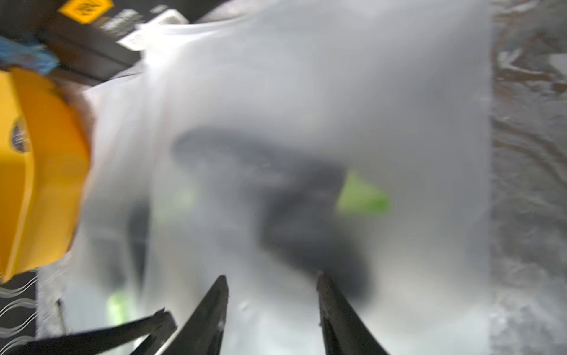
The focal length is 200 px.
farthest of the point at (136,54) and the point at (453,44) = The point at (136,54)
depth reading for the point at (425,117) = 4.5 in
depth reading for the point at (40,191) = 10.7 in
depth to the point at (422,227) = 4.5 in
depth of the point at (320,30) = 5.6 in
